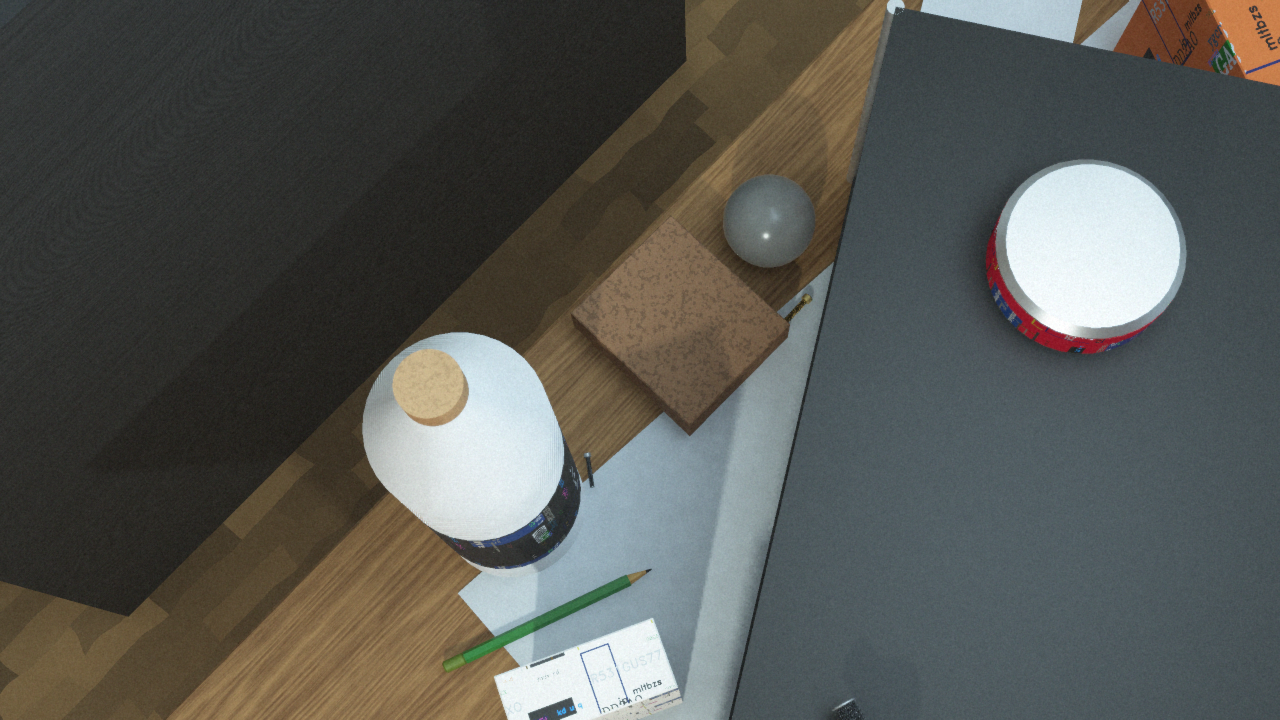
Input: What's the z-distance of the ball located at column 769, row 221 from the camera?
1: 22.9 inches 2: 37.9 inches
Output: 2
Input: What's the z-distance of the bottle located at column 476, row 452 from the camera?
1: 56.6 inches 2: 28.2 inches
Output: 2
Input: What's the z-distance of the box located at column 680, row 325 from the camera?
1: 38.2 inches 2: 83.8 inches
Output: 1
